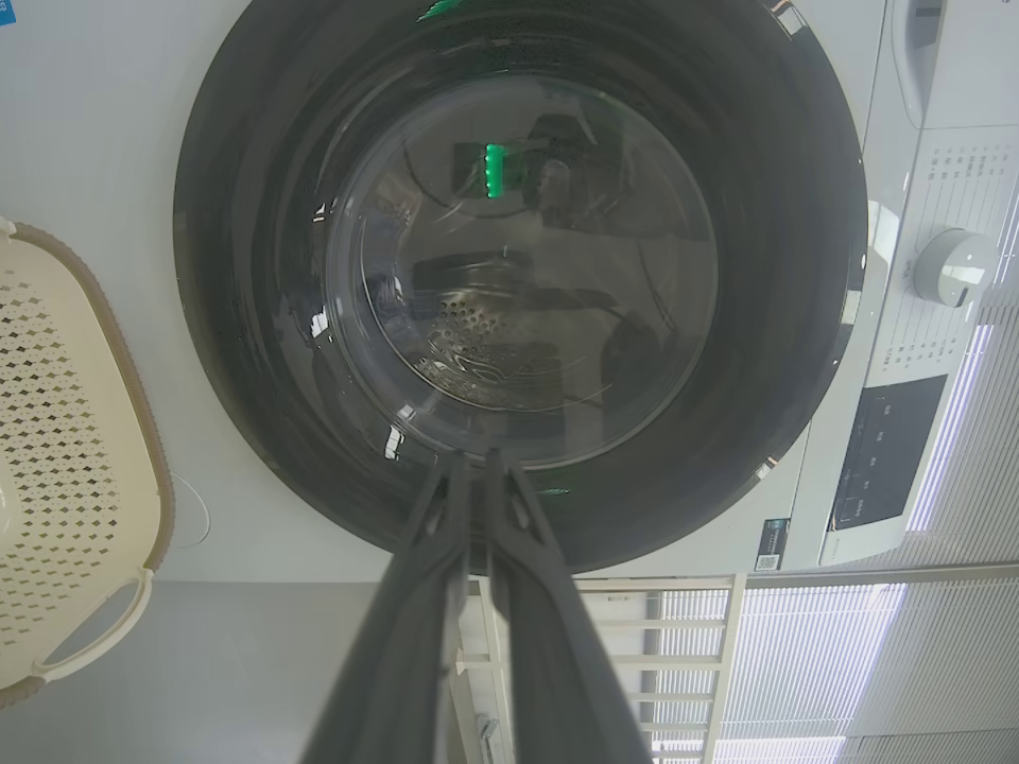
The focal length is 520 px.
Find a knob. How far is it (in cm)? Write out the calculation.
Pixel: (955, 263)
Endpoints: (943, 305), (967, 231)
Apparent size = √((967 − 943)² + (305 − 231)²) = 78 px
Actual size ≈ 5.9 cm
Distance = focal length × actual size / apparent size = 520 × 5.9 / 78 = 39.3 cm
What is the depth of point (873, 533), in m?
0.53
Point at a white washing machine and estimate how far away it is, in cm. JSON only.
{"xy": [54, 81], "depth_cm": 34.9}
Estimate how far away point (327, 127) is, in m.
0.34
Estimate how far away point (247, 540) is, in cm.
53.3
